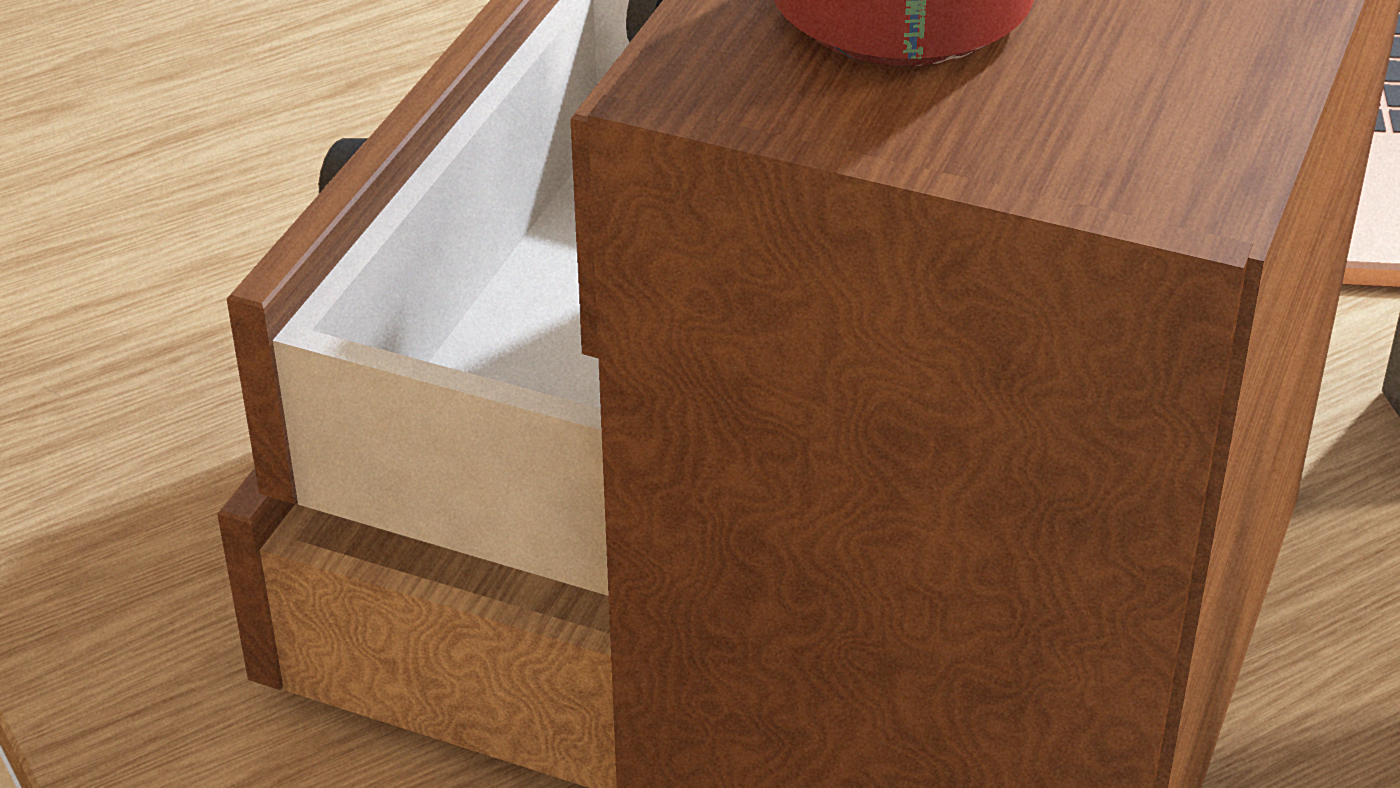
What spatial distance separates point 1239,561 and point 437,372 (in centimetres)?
23.0

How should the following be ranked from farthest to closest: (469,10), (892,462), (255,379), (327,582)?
(469,10) → (327,582) → (255,379) → (892,462)

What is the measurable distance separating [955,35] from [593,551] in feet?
0.64

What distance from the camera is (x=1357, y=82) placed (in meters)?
0.66

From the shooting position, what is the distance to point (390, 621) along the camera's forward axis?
759 mm

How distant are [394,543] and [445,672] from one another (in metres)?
0.09

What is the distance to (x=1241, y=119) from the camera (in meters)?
0.58

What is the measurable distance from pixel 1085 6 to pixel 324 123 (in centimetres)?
51.7

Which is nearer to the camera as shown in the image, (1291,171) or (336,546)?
(1291,171)

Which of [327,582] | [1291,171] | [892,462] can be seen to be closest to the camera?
[1291,171]

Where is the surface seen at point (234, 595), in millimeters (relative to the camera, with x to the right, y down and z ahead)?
(-147, 63, 778)

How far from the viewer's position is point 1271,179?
0.56 meters

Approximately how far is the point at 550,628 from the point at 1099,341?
235 mm

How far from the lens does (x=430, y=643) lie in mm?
758

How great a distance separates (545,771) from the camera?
2.545 ft

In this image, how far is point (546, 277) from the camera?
818 mm

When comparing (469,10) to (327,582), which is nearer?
(327,582)

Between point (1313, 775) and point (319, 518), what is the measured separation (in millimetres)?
326

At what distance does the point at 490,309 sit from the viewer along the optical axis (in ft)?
2.64

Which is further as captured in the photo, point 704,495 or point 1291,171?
point 704,495

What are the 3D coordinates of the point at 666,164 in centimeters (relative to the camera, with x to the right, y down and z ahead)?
(-0.8, -5.4, 58.0)

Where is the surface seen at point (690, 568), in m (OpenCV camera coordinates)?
(-0.003, 0.047, 0.665)

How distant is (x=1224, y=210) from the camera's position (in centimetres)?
55.2
